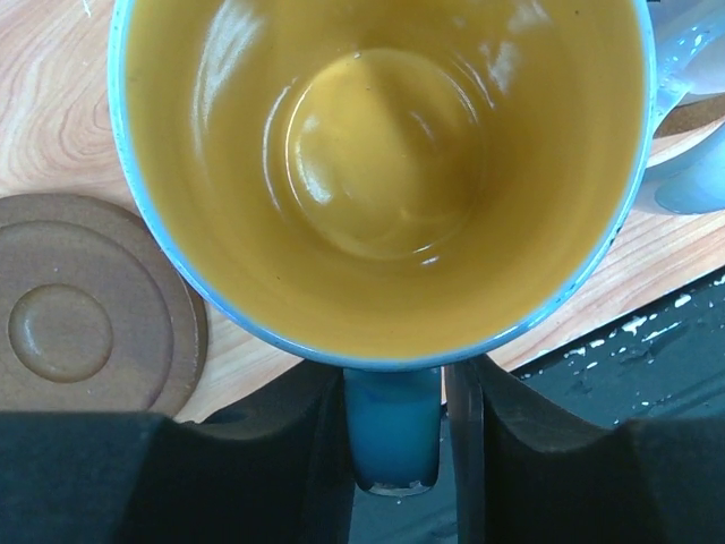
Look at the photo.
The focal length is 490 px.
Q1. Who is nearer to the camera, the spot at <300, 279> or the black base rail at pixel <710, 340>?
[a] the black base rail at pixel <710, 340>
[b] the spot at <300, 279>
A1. [b]

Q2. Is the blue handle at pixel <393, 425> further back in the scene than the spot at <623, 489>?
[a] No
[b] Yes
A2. [b]

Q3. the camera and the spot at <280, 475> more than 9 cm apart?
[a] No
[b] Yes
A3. [a]

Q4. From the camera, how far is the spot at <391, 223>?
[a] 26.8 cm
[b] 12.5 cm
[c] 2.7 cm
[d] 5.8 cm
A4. [b]

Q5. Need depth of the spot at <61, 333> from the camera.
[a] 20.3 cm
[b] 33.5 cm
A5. [a]

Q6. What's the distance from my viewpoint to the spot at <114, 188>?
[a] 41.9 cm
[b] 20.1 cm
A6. [b]

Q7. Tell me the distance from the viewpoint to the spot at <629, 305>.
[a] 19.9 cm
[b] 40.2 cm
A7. [a]

